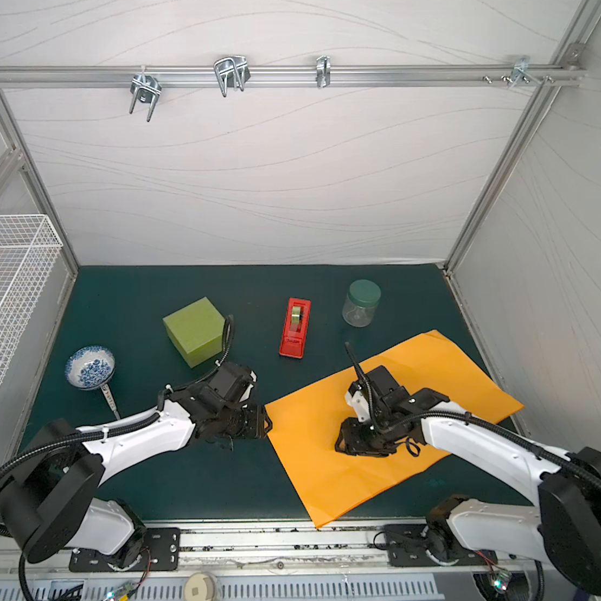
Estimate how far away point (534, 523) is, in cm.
50.1
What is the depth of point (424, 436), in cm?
61.0
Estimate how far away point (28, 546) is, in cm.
41.6
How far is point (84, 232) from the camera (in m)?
1.19
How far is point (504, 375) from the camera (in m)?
1.05
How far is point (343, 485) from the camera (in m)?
0.83
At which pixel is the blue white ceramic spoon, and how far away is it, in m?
(88, 368), 0.998 m
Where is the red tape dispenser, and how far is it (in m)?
(294, 343), 0.988 m
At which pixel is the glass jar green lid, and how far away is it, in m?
(361, 299), 1.035 m
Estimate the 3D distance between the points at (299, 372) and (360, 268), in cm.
43.8
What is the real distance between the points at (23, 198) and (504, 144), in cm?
122.2
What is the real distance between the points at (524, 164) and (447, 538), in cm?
86.7
